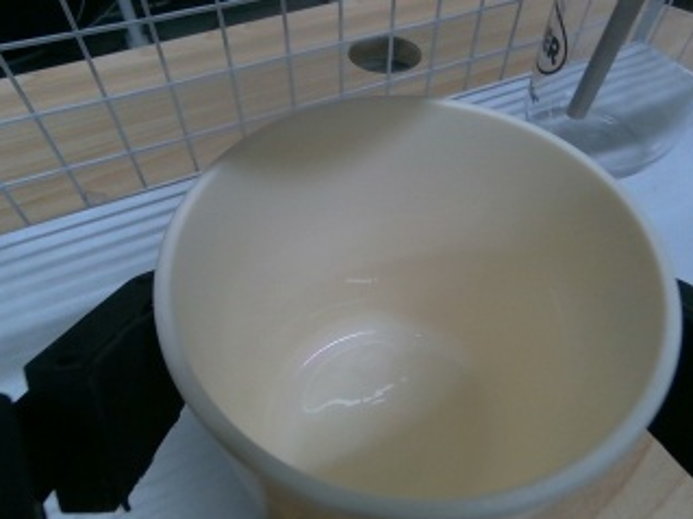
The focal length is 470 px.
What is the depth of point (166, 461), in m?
0.14
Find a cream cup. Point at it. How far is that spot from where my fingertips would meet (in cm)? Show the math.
Where the fingertips would meet: at (390, 292), depth ≈ 11.4 cm
Cream cup: at (416, 315), depth ≈ 13.6 cm
Forward = object depth − fingertip depth = 13.6 − 11.4 = 2.2 cm
Right of the fingertips ≈ 0.9 cm
Down from the fingertips ≈ 0.8 cm
Straight-line distance = √(forward² + right² + down²) = √(2.2² + 0.9² + 0.8²) = 2.5 cm
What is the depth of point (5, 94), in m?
0.28
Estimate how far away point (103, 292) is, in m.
0.18
